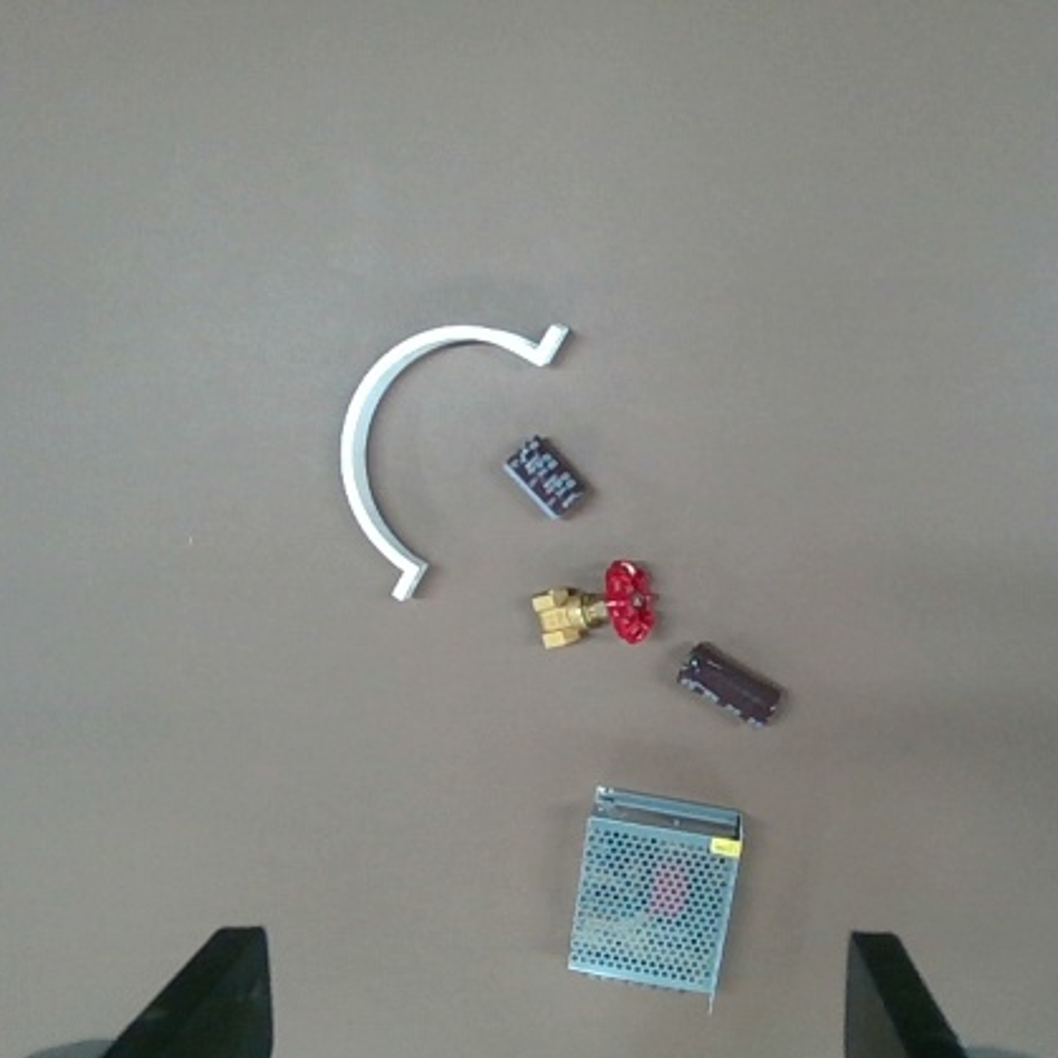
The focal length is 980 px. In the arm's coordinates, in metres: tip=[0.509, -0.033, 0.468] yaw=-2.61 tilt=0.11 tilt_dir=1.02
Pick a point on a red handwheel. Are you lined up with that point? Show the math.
Red handwheel: pixel (630, 604)
Going straight down, the gripper lands at: (675, 610)
Gap right in the picture ≈ -0.025 m
Gap up in the picture ≈ 0.009 m
Picture right, in the arm's axes = (cos(yaw), sin(yaw)) = (cos(-2.61), sin(-2.61)) = (-0.862, -0.507)
Picture up, in the arm's axes = (-sin(yaw), cos(yaw)) = (0.507, -0.862)
Move = gap right · picture right + gap up · picture up = -0.025 · (-0.862, -0.507) + 0.009 · (0.507, -0.862) = (0.026, 0.005) m
New position = tip + move = (0.509, -0.033) + (0.026, 0.005) = (0.535, -0.028) m
Distance to move = √(0.026² + 0.005²) = 0.026 m
Lined up (within 0.02 m)? 0.026 ≥ 0.02, so no
